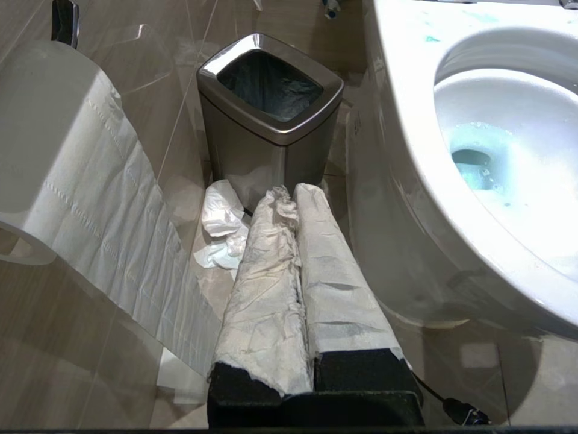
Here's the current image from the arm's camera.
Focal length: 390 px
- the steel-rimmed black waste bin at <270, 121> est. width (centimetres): 24.7
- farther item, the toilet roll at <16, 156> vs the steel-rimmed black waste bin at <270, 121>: steel-rimmed black waste bin
